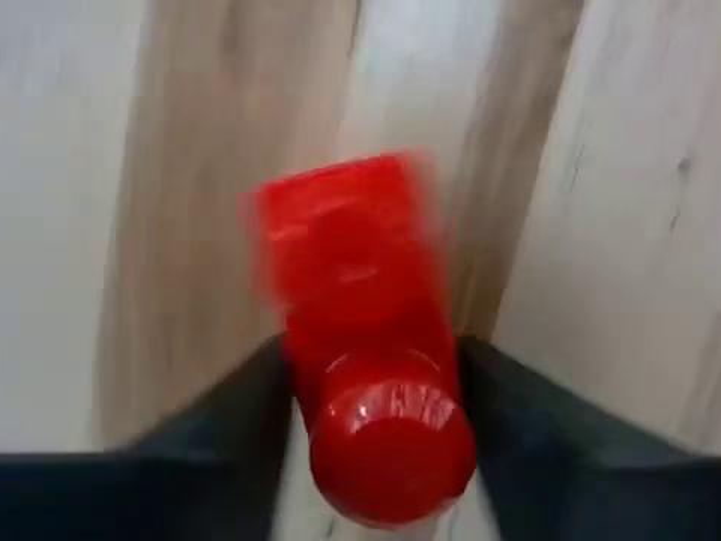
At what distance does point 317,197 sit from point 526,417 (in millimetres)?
48

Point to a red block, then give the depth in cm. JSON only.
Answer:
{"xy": [355, 286], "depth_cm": 8.1}

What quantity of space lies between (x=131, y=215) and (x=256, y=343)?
1.53 inches

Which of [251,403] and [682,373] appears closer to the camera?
[251,403]

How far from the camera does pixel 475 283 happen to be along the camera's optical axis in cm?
10.9

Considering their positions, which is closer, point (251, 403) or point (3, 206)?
point (251, 403)

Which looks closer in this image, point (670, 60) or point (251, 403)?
point (251, 403)

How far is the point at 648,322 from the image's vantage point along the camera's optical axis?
0.366ft

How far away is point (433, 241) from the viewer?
10.6cm

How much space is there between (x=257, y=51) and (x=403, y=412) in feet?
0.250

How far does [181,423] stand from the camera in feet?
0.213

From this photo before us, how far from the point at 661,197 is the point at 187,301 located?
106mm

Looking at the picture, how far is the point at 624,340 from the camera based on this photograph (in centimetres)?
11.2

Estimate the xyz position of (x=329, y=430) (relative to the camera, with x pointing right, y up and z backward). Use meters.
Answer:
(-0.005, -0.024, -0.073)

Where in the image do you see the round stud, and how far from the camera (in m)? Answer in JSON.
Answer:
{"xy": [394, 436], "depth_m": 0.073}

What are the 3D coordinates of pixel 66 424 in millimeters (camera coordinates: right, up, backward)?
(-69, -36, -110)

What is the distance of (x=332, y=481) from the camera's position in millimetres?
74

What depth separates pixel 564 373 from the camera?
11.3cm

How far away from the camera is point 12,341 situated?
0.106 meters
